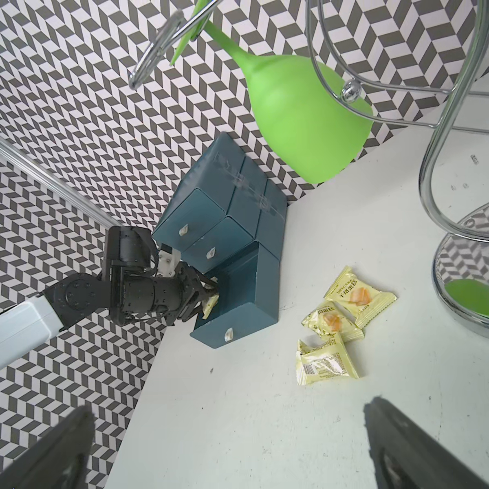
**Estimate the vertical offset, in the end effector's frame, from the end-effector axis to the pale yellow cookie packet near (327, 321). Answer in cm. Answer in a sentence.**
The gripper should go 14.1 centimeters down.

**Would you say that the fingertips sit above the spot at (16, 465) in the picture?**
Yes.

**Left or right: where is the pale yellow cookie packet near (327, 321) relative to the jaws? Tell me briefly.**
Confirmed: right.

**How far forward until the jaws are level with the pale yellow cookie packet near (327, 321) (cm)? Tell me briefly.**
Approx. 21.7 centimeters.

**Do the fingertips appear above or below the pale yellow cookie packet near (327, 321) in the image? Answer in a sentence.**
The fingertips appear below the pale yellow cookie packet near (327, 321) in the image.

